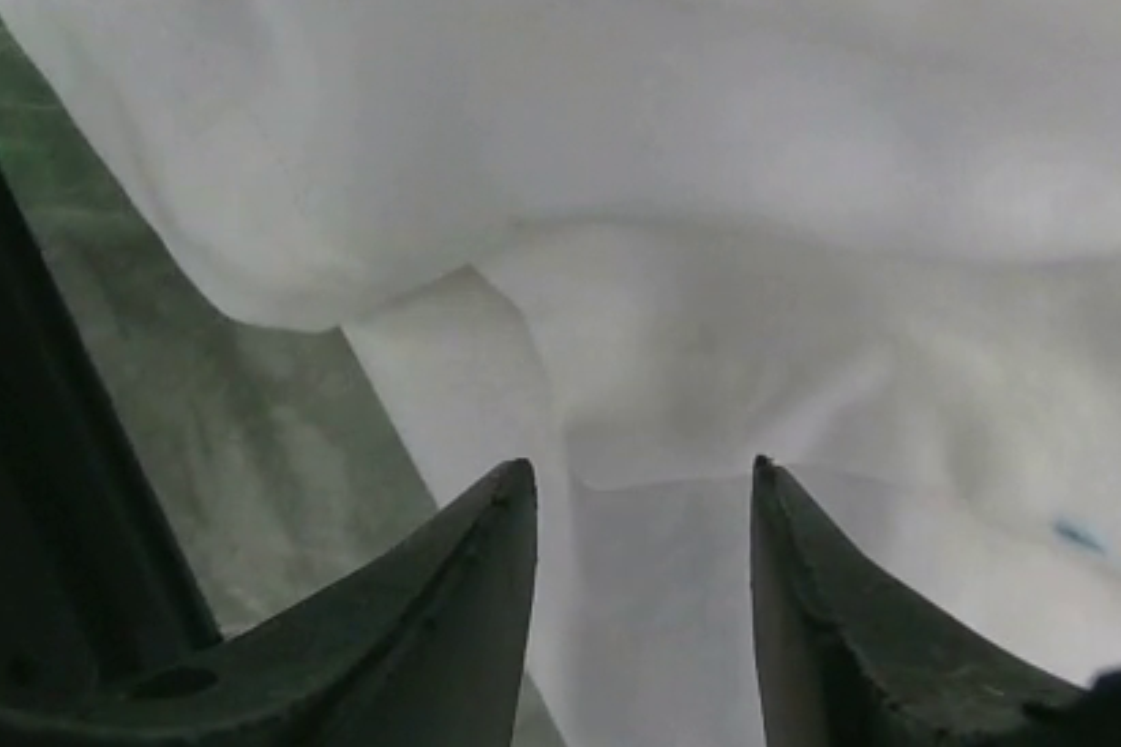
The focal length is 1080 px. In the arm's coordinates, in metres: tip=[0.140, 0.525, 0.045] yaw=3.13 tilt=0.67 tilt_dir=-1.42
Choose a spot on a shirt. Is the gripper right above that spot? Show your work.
Shirt: at (1010, 115)
Where the gripper would land: (661, 442)
Gap right in the picture ≈ 0.050 m
Gap up in the picture ≈ 0.051 m
Picture right, in the arm's axes = (cos(yaw), sin(yaw)) = (cos(3.13), sin(3.13)) = (-1.000, 0.012)
Picture up, in the arm's axes = (-sin(yaw), cos(yaw)) = (-0.012, -1.000)
Move = gap right · picture right + gap up · picture up = 0.050 · (-1.000, 0.012) + 0.051 · (-0.012, -1.000) = (-0.051, -0.050) m
New position = tip + move = (0.140, 0.525) + (-0.051, -0.050) = (0.089, 0.475) m
Length of the move = √((-0.051)² + (-0.050)²) = 0.071 m
Lined up (within 0.02 m)? 0.071 ≥ 0.02, so no
